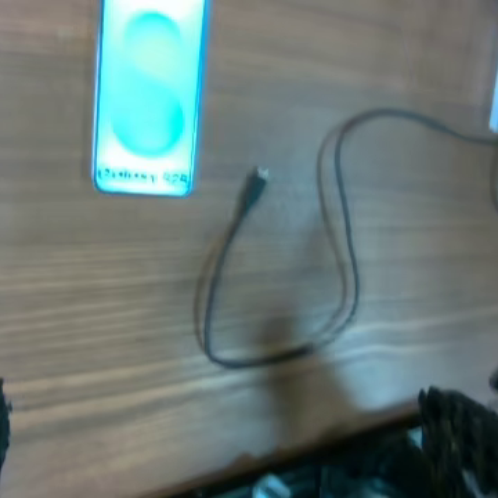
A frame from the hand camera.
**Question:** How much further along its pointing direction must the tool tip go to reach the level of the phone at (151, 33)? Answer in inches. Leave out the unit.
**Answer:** 10.2

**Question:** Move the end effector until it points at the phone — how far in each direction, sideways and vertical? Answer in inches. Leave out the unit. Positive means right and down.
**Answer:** [-1.9, -2.8]

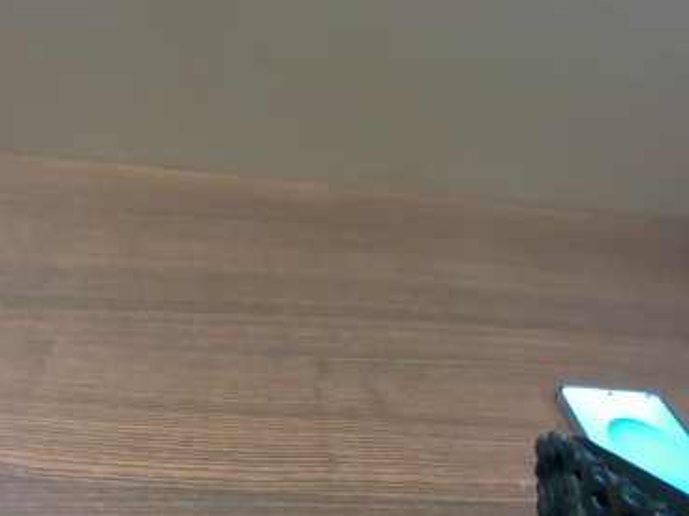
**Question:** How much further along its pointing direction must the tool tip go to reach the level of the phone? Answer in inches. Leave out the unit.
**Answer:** 8.5

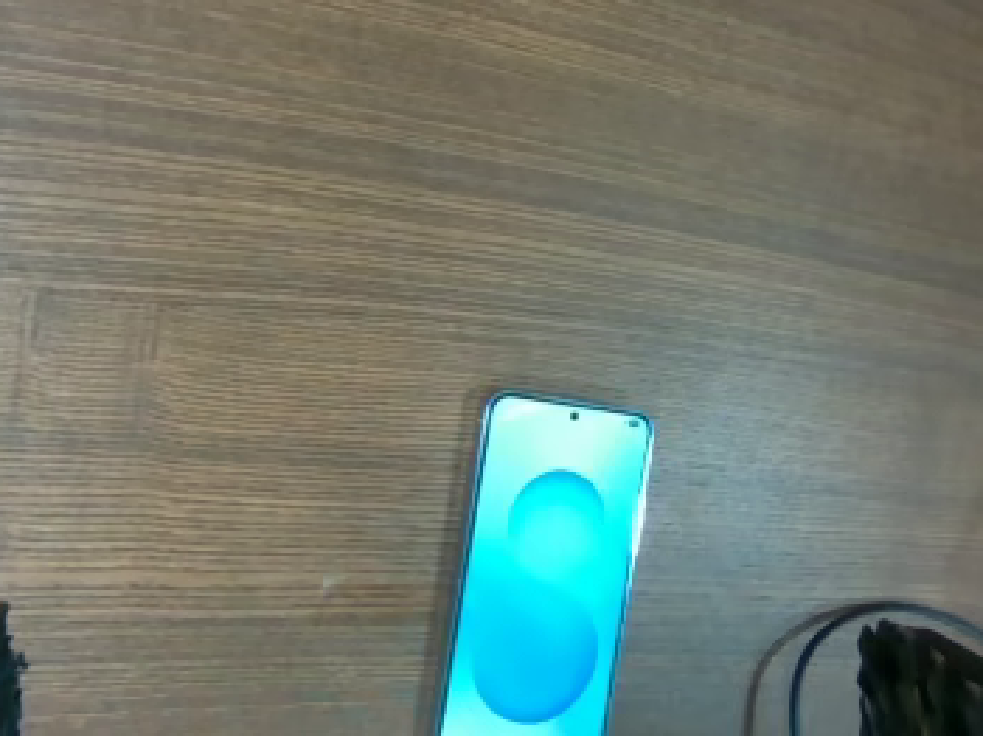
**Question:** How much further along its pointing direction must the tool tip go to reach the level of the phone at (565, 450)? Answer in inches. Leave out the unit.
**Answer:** 8.7

